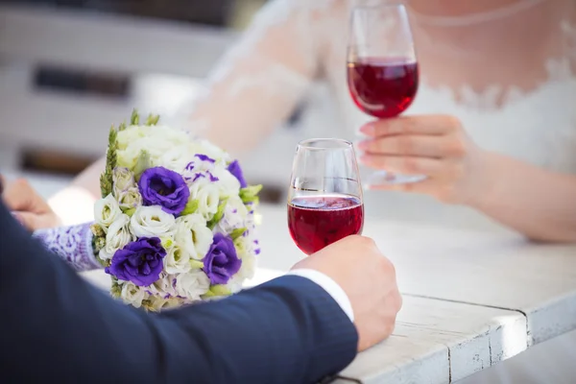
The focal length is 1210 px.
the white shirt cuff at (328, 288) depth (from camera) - 99.1 centimeters
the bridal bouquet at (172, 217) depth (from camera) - 105.2 centimeters
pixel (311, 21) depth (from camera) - 179.2 centimeters
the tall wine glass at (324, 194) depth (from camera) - 108.2 centimeters
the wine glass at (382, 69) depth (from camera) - 132.1 centimeters
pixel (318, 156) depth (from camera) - 107.5 centimeters
